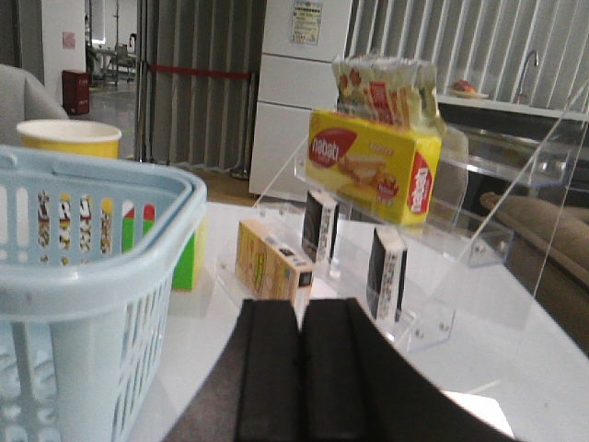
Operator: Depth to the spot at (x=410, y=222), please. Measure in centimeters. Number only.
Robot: 48.1
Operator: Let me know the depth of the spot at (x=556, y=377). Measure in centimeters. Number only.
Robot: 50.4
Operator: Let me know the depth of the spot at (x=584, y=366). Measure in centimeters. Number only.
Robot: 53.0
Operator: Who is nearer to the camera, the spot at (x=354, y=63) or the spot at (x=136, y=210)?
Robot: spot at (x=136, y=210)
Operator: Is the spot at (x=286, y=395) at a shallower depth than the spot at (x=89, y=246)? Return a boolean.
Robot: true
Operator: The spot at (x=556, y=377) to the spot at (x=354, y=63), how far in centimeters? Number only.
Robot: 42.5
